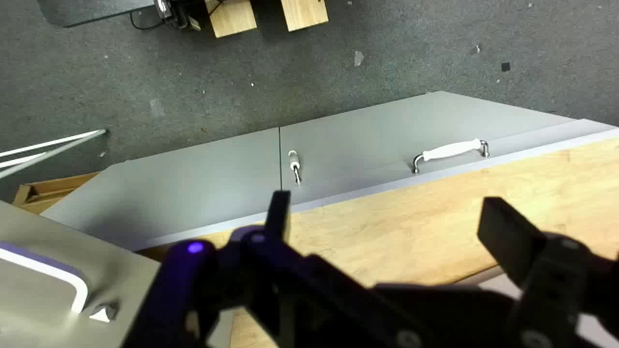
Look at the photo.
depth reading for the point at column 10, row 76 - 1.3m.
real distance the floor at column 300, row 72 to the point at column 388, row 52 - 0.4m.
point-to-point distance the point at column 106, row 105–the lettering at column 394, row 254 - Lettering not visible.
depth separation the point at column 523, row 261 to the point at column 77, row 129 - 1.3m.
